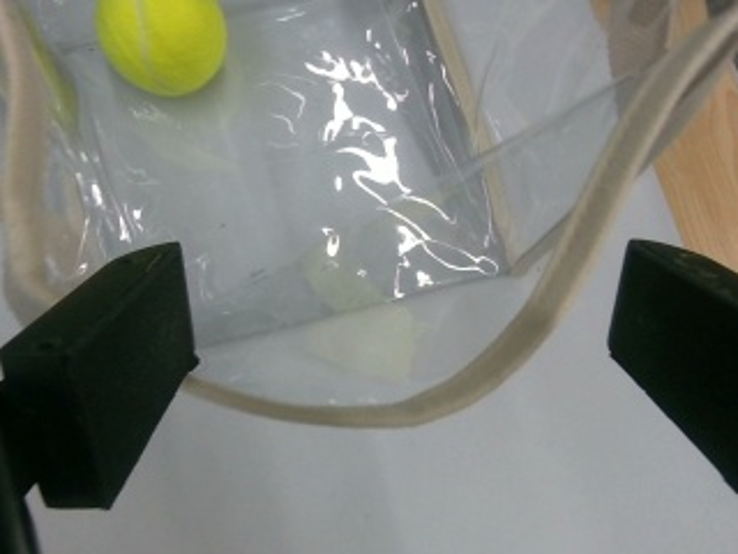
the ball at (162, 42) z distance from camera	26.1 cm.
point (340, 135) distance from viewpoint	31.4 cm.
point (38, 352) distance from lens	6.1 cm.
measured depth of point (227, 425)	28.7 cm.
estimated depth of point (727, 324)	7.5 cm.
